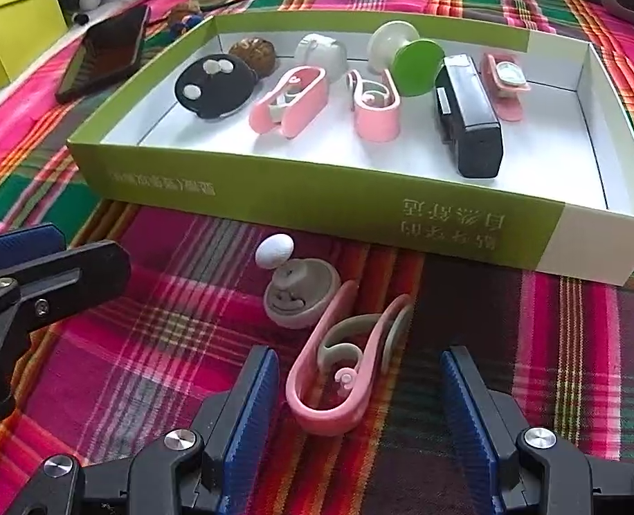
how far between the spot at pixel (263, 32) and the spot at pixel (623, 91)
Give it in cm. 24.4 centimetres
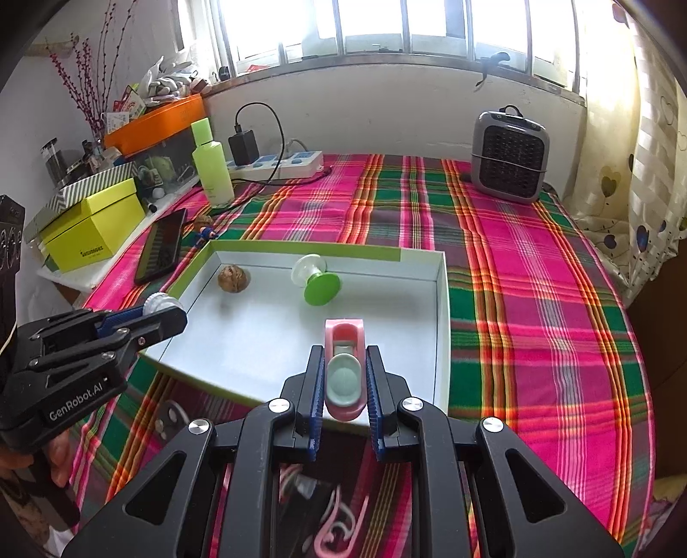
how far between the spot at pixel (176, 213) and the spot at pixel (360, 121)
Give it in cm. 42.8 centimetres
